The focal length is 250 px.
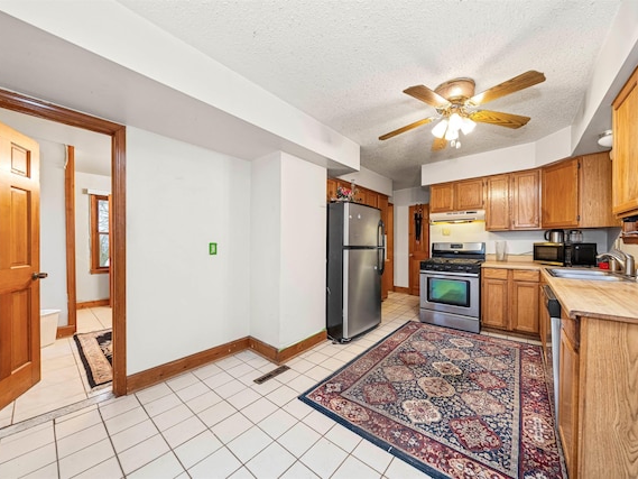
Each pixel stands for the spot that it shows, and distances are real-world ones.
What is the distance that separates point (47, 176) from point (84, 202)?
1.48 m

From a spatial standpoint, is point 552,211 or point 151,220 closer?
point 151,220

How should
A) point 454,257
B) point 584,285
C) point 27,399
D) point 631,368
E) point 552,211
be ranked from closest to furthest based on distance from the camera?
1. point 631,368
2. point 584,285
3. point 27,399
4. point 552,211
5. point 454,257

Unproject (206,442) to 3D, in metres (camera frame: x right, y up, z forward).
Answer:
(-0.69, -1.27, 1.59)

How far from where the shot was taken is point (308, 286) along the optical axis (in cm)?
295

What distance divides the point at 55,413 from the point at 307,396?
5.93 feet

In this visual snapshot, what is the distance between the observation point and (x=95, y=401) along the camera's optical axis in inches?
80.2

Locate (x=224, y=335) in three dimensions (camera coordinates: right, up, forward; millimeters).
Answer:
(-1026, -1066, 2796)

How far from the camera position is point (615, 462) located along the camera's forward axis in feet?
3.20

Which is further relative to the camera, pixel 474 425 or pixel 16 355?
pixel 16 355

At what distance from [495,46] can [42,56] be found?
2.66 meters

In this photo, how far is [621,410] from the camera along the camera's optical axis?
971 mm

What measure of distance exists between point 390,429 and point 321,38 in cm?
260

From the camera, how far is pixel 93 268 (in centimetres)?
481

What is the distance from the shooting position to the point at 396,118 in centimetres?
256

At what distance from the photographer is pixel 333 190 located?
376 cm

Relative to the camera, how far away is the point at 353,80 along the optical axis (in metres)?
1.96

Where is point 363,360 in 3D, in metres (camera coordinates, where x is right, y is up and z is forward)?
(0.48, -1.27, 2.55)

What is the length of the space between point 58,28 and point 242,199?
1824 mm

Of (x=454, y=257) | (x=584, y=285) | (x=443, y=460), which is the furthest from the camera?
(x=454, y=257)

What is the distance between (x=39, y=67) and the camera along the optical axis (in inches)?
58.1

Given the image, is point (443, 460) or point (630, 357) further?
point (443, 460)

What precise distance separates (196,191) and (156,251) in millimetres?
694
